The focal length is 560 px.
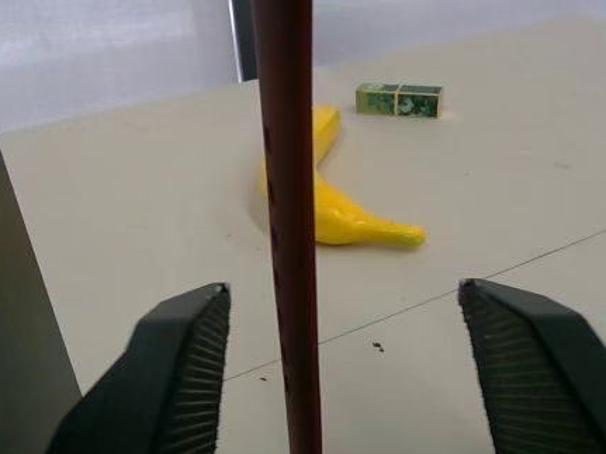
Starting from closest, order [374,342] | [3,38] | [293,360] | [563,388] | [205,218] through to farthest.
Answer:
1. [563,388]
2. [293,360]
3. [374,342]
4. [205,218]
5. [3,38]

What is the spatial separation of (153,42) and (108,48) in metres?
0.05

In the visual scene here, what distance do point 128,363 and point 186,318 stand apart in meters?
0.01

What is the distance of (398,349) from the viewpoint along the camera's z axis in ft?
0.77

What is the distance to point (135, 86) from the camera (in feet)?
2.27

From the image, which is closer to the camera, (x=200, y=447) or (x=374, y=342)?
(x=200, y=447)

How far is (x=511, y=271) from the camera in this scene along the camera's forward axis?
277 millimetres

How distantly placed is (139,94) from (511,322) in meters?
0.69

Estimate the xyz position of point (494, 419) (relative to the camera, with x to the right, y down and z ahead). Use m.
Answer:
(0.030, 0.031, 0.086)

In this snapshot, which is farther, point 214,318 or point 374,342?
point 374,342

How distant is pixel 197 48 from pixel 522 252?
542 millimetres

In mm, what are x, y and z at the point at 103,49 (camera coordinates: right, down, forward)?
(-243, -212, 659)

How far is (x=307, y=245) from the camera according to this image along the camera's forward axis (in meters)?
0.07

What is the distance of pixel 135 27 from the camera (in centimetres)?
66.4

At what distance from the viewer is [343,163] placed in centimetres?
40.0

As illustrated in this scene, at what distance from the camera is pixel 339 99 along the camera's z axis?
1.723 ft

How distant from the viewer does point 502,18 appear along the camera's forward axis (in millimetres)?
863

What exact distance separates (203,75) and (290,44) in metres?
0.70

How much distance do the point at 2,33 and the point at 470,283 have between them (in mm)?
668

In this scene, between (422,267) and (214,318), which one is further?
(422,267)

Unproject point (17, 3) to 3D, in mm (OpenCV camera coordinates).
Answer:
(-316, -246, 601)

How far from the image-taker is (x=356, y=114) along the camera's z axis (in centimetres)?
48.5

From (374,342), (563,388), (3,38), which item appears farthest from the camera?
(3,38)
